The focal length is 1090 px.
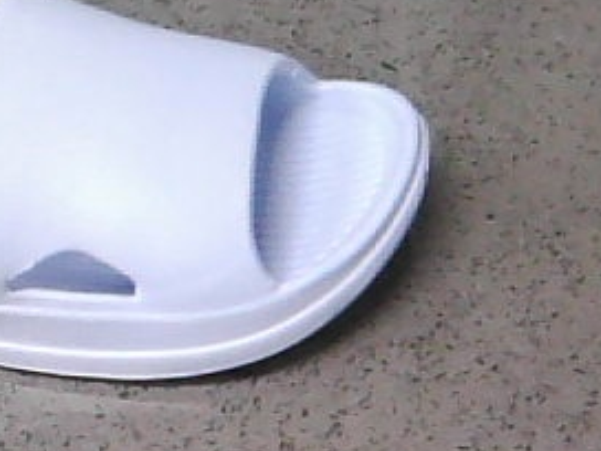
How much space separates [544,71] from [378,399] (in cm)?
14.6

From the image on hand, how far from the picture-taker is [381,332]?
30.0cm

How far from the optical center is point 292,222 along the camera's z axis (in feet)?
0.982

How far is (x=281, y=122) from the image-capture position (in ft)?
1.041

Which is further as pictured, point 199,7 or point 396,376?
point 199,7

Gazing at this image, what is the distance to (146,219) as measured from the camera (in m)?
0.274

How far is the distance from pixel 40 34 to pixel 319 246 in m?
0.091

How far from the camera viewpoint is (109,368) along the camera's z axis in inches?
11.13

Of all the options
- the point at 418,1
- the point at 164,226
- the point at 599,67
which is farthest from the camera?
the point at 418,1

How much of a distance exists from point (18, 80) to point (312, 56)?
0.408ft

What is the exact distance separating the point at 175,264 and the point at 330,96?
82 mm

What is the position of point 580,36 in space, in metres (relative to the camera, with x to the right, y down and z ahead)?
(0.098, -0.066, 0.385)

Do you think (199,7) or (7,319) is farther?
(199,7)

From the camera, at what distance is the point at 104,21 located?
1.000ft

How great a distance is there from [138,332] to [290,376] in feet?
0.141

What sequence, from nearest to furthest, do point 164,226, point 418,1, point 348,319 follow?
point 164,226 → point 348,319 → point 418,1

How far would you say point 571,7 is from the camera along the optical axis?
1.301ft

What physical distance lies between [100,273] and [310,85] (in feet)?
0.300

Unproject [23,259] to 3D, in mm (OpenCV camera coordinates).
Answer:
(-68, 9, 271)

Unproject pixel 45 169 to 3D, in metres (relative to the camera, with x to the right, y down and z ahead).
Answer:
(-0.063, -0.014, 0.273)

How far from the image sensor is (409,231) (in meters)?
0.326

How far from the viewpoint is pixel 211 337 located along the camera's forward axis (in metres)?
0.277
